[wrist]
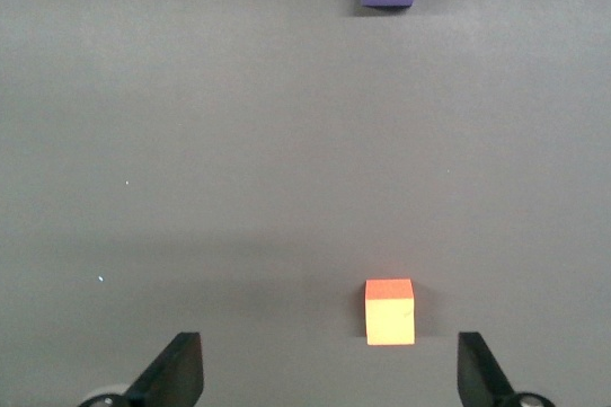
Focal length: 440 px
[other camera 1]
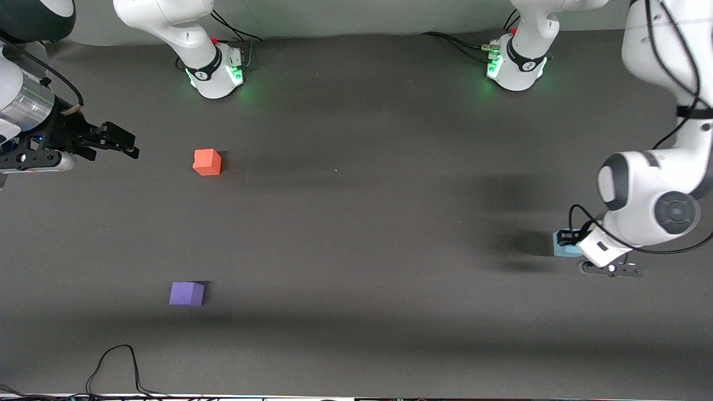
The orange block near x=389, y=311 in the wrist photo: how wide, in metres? around 0.061 m
